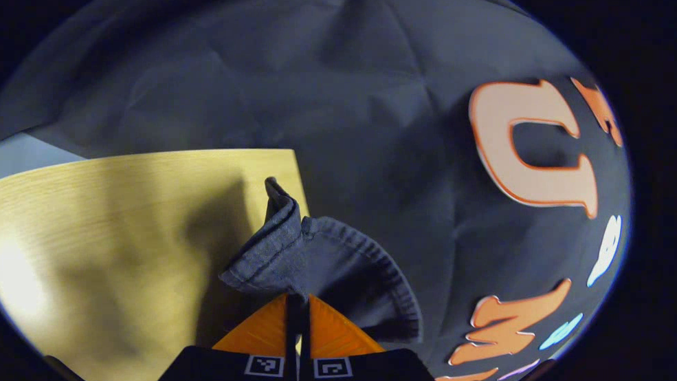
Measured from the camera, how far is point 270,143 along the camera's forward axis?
53.2 cm

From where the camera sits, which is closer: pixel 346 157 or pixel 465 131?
pixel 465 131

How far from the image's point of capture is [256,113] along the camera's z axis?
0.496m

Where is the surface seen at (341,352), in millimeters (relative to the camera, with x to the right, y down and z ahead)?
(6, 79, 72)

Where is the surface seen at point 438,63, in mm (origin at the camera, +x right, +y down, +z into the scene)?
(194, -262, 309)

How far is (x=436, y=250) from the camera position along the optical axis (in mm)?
409

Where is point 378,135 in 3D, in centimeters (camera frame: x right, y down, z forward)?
(8.4, -12.7, 43.0)

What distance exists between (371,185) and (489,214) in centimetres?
25.7

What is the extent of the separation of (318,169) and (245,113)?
0.253 metres

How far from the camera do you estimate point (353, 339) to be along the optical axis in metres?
0.083

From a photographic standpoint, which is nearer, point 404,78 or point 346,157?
point 404,78

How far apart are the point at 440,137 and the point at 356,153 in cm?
18.1

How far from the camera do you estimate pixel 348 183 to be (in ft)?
1.597

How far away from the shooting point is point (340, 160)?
48.5 cm

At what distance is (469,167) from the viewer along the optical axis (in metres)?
0.358

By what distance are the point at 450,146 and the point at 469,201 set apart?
0.120m

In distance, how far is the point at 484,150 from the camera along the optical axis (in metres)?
0.326

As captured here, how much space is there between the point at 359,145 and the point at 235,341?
439mm

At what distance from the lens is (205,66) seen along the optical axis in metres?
0.381

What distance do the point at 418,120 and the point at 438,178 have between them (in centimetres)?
12.9
